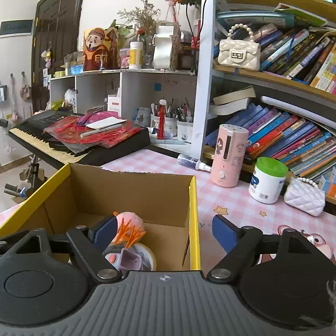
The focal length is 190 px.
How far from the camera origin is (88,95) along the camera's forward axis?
106.4cm

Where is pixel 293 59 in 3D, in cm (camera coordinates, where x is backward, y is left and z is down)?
(-42.0, -37.7, -32.6)

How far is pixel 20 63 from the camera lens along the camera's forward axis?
1604 millimetres

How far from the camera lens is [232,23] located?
1.510ft

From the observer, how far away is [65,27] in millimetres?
1218

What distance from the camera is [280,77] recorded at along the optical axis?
431 mm

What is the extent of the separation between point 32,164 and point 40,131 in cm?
46.5

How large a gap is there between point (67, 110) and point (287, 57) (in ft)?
3.988

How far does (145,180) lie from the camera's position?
1.084ft

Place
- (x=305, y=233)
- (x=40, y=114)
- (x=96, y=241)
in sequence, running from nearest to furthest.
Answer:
(x=96, y=241), (x=305, y=233), (x=40, y=114)

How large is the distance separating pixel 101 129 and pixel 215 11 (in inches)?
22.78

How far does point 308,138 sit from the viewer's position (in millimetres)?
481

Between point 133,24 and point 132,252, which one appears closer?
point 132,252

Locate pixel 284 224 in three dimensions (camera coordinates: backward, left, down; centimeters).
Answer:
(-38.8, -27.8, 13.3)

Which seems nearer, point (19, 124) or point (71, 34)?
point (19, 124)

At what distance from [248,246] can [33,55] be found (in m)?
2.730

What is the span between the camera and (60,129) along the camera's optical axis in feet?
2.308
